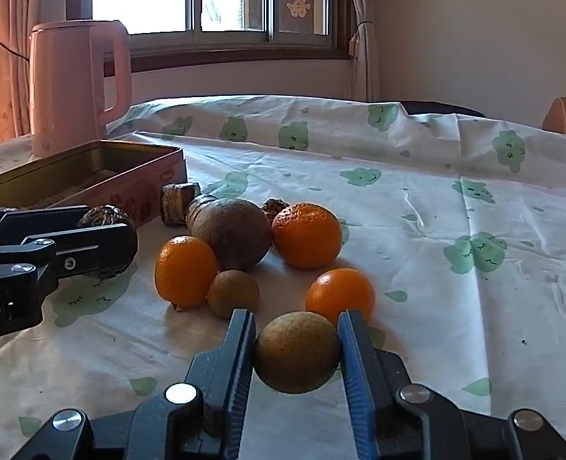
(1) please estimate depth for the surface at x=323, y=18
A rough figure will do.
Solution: The surface at x=323, y=18 appears at a camera distance of 215cm.
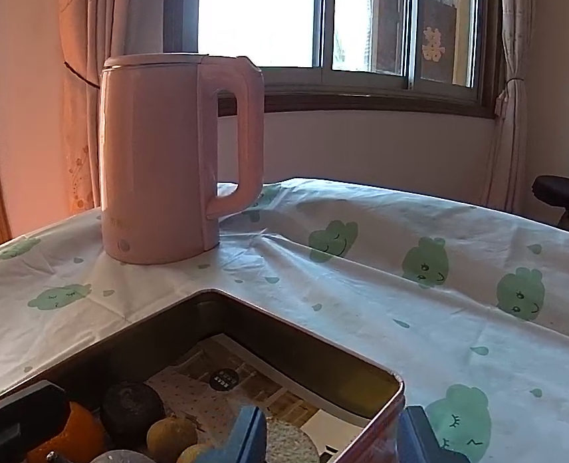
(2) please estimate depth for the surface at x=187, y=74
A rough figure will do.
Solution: The surface at x=187, y=74 appears at a camera distance of 36cm.
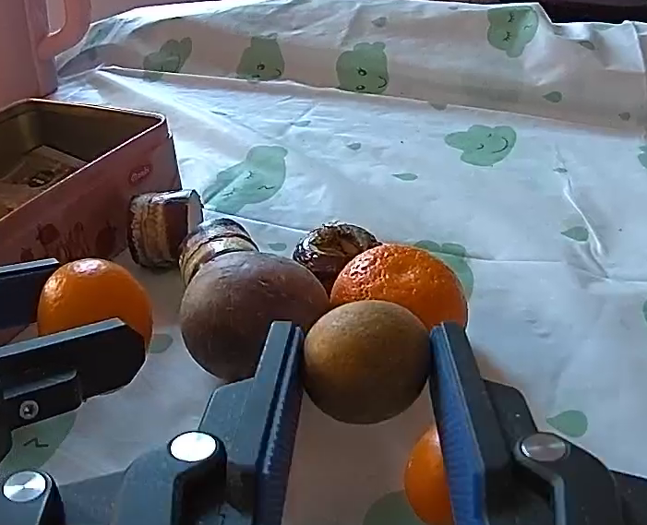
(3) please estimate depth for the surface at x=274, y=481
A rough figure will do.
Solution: The surface at x=274, y=481 appears at a camera distance of 8cm.
